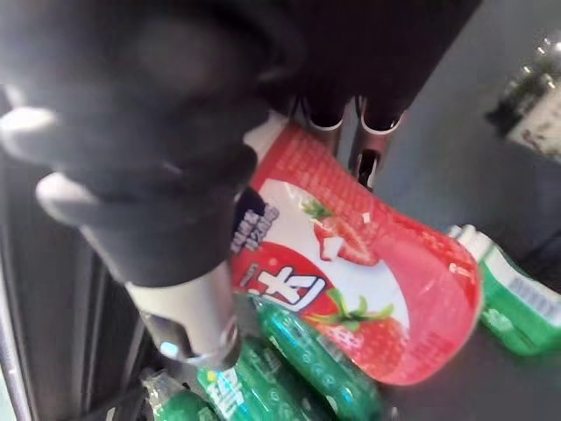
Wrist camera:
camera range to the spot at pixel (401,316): 9 centimeters
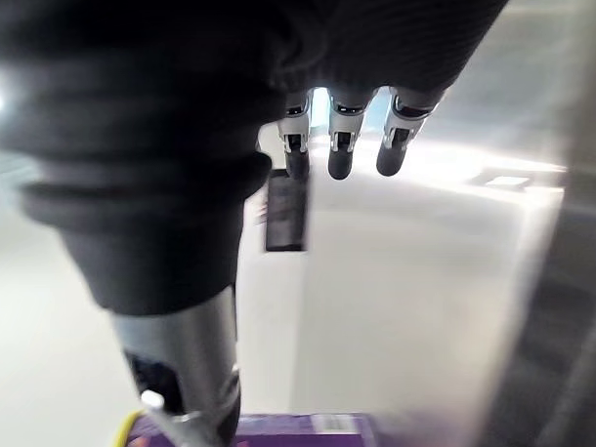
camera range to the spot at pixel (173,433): 8 centimeters
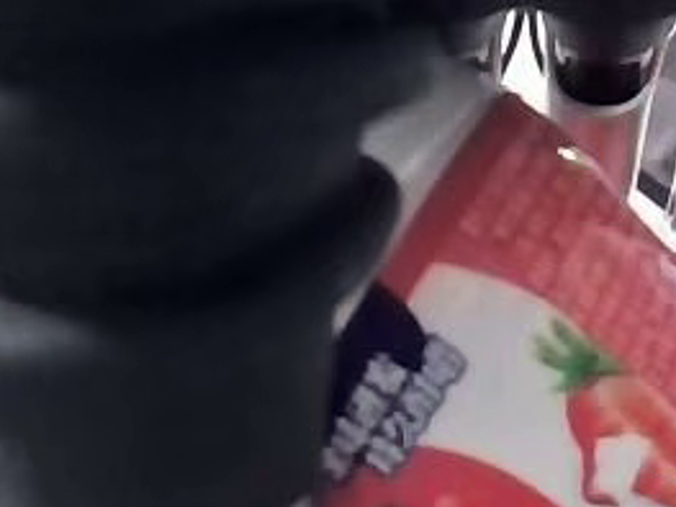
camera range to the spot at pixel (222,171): 5 centimeters
